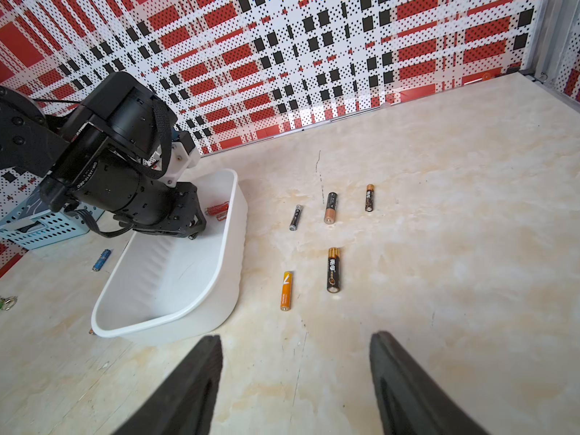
Measured from the fingertips, the orange-red battery near (289, 274) is 20 centimeters away.
The lateral correction needed for the black-and-gold battery near (335, 256) is to the right.
The black-and-gold battery near (335, 256) lies ahead of the gripper tips, along the gripper axis, by 17 centimeters.
